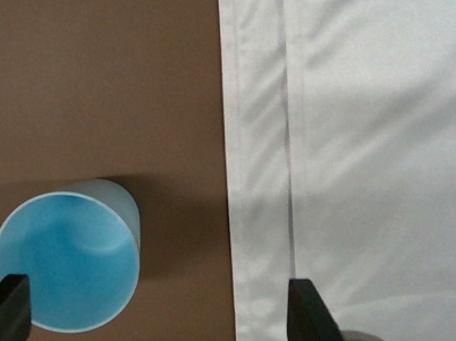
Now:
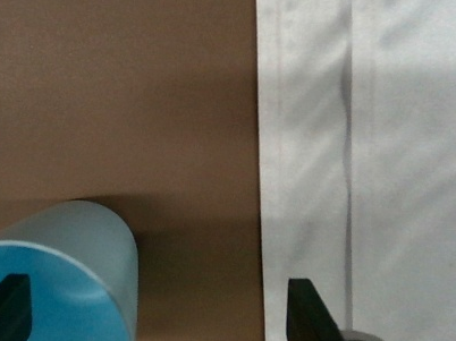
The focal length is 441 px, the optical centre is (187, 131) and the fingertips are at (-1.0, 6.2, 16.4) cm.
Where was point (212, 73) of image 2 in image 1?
[191, 87]
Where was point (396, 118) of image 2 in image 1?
[320, 117]
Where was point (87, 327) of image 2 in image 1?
[103, 268]
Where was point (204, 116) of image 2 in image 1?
[186, 117]
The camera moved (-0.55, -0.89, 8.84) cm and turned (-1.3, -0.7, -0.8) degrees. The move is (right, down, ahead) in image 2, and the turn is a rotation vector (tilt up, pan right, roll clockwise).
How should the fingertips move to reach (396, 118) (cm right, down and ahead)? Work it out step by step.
In image 1: (320, 117)
Lens distortion: small
Corrected for the turn = (320, 117) rotated by (1.3, 0.7, 0.8) degrees = (326, 109)
Disparity in x = 326 − 396 = -70 px
Pixels from centre = 326 − 187 = 139 px
Depth = (focal length × move right − pixels from centre × move ahead) / disparity = (441 × (-0.55) − 139 × 8.84) / (-70) = (-242.55 − 1228.76) / (-70) = -1471.31 / (-70) = 21.0 cm
Right of the camera = (x − centre x) × depth / focal length = (396 − 187) × 21.0 / 441 = 10.0 cm
Down from the camera = (y − centre y) × depth / focal length = (118 − 131) × 21.0 / 441 = -0.6 cm
Offset = (right, down, depth) − fingertips = (10.0, -0.6, 21.0) − (-1.0, 6.2, 16.4) = (11.0, -6.8, 4.6) cm
Between the fingers? no
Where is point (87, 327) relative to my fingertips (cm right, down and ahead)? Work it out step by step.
In image 1: (103, 268)
Lens distortion: small
Corrected for the turn = (103, 268) rotated by (1.3, 0.7, 0.8) degrees = (107, 256)
Disparity in y = 256 − 327 = -71 px
Pixels from centre = 256 − 131 = 125 px
Depth = (focal length × move down − pixels from centre × move ahead) / disparity = (441 × (-0.89) − 125 × 8.84) / (-71) = (-392.49 − 1105) / (-71) = -1497.49 / (-71) = 21.1 cm
Right of the camera = (x − centre x) × depth / focal length = (87 − 187) × 21.1 / 441 = -4.8 cm
Down from the camera = (y − centre y) × depth / focal length = (327 − 131) × 21.1 / 441 = 9.4 cm
Offset = (right, down, depth) − fingertips = (-4.8, 9.4, 21.1) − (-1.0, 6.2, 16.4) = (-3.8, 3.2, 4.7) cm
Between the fingers? no
